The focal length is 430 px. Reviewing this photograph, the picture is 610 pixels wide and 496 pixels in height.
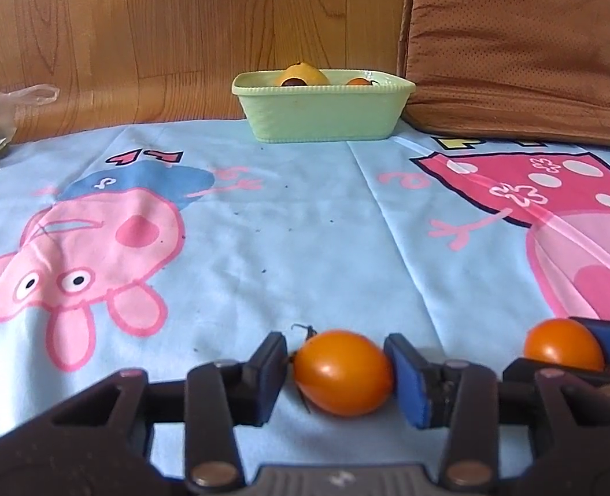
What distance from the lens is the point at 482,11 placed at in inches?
17.63

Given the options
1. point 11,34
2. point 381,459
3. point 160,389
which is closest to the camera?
point 160,389

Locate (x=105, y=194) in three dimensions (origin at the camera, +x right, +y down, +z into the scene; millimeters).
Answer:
(-151, -39, 298)

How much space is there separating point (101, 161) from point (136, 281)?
0.215 m

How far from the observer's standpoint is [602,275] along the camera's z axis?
0.198 m

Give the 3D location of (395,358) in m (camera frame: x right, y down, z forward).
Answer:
(0.029, 0.036, 0.135)

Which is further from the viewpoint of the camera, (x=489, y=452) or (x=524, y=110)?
(x=524, y=110)

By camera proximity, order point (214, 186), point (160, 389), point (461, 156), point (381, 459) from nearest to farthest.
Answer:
point (160, 389), point (381, 459), point (214, 186), point (461, 156)

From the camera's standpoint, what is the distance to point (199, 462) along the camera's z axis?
0.206ft

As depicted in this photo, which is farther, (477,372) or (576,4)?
(576,4)

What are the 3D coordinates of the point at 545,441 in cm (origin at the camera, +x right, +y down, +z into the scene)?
(4.4, 3.6, 6.5)

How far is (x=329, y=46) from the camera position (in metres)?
0.494

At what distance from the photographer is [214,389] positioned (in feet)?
0.296

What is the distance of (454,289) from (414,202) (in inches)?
3.53

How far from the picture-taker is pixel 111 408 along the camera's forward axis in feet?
0.277

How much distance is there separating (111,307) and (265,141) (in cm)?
24.1

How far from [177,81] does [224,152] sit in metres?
0.209

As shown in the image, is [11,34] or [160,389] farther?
[11,34]

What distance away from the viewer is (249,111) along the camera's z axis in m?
0.373

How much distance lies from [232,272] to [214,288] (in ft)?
0.050

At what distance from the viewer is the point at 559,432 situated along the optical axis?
0.200ft

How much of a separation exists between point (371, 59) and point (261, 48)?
13.9 cm

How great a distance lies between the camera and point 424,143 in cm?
37.6
